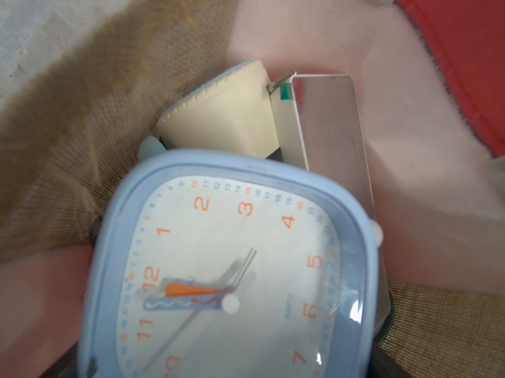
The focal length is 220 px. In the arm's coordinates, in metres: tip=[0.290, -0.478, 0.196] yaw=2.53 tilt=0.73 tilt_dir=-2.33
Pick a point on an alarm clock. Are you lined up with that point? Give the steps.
Alarm clock: pixel (228, 288)
Spot straight below the gripper: (232, 322)
Error right in the picture ≈ -0.004 m
Error up in the picture ≈ 0.017 m
Picture right, in the arm's axes = (cos(yaw), sin(yaw)) = (cos(2.53), sin(2.53)) = (-0.819, 0.574)
Picture up, in the arm's axes = (-sin(yaw), cos(yaw)) = (-0.574, -0.819)
Move = error right × picture right + error up × picture up = -0.004 × (-0.819, 0.574) + 0.017 × (-0.574, -0.819) = (-0.006, -0.016) m
New position = tip + move = (0.290, -0.478) + (-0.006, -0.016) = (0.284, -0.494) m
Length of the move = √((-0.006)² + (-0.016)²) = 0.017 m
Lined up (within 0.02 m)? 0.017 < 0.02, so yes
